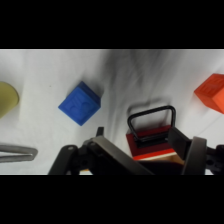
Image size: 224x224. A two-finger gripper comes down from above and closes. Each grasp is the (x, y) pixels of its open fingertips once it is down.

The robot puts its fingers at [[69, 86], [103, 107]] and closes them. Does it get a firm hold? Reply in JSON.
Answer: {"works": true}

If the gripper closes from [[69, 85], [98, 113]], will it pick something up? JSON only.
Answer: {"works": true}

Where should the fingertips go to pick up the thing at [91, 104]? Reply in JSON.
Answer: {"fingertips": [[71, 83], [94, 118]]}

